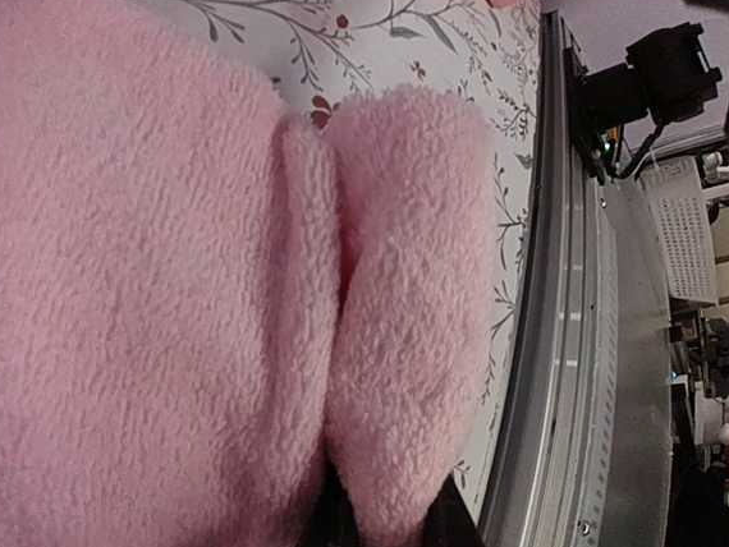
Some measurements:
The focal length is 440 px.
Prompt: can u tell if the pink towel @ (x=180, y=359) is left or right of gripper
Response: left

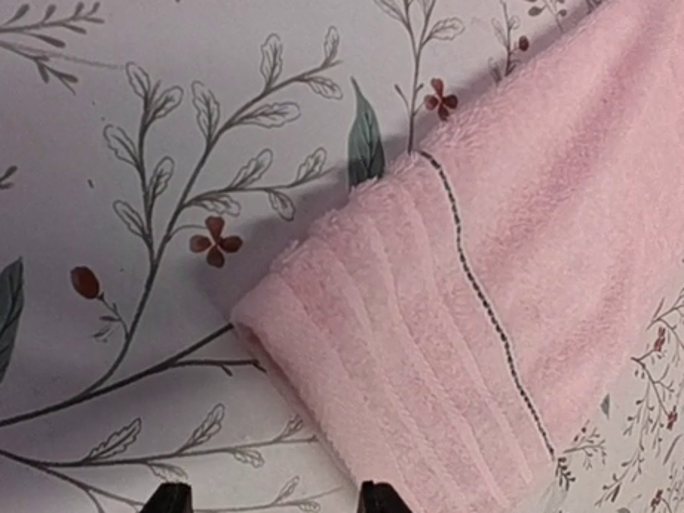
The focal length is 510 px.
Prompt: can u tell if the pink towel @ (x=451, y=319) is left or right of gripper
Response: right

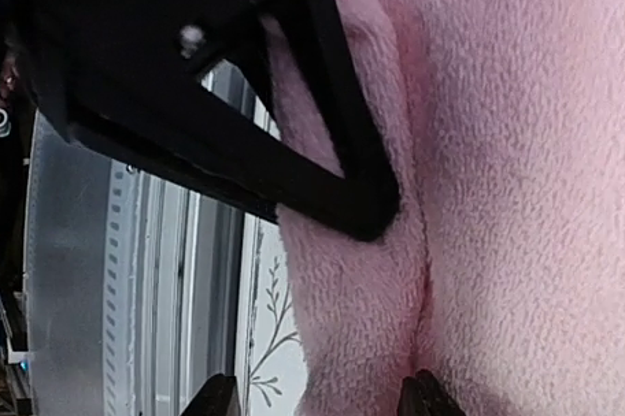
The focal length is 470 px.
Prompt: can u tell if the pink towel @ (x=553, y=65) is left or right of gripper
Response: right

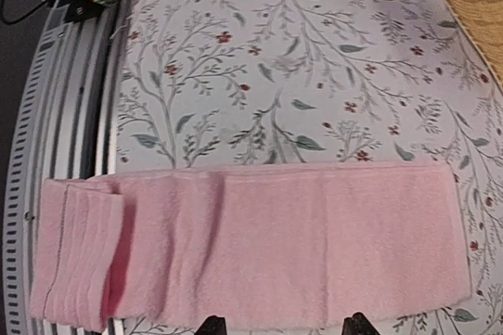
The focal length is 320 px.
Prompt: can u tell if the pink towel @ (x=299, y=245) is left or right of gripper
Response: right

